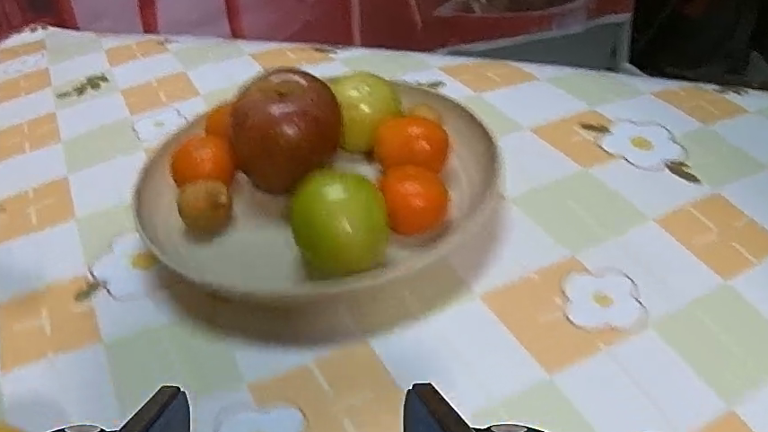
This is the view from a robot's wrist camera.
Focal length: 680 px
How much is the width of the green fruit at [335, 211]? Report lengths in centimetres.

4.3 cm

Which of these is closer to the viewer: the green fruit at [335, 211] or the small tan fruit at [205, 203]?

The green fruit

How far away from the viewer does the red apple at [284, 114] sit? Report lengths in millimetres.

335 mm

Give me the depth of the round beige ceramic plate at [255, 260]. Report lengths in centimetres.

33.9 cm

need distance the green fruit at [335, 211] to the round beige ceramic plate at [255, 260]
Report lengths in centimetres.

6.3 cm

